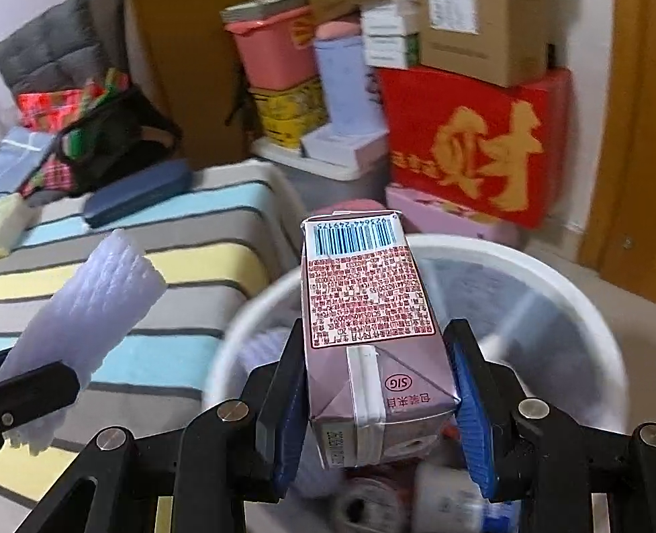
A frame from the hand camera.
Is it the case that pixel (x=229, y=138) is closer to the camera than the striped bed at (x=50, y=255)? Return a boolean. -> False
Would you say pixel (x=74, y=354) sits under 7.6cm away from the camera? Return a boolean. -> False
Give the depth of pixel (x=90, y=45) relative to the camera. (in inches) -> 28.2
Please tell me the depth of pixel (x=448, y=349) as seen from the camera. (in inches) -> 4.1
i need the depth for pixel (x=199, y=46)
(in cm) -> 97.1
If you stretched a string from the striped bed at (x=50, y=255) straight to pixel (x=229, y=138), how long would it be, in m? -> 0.837
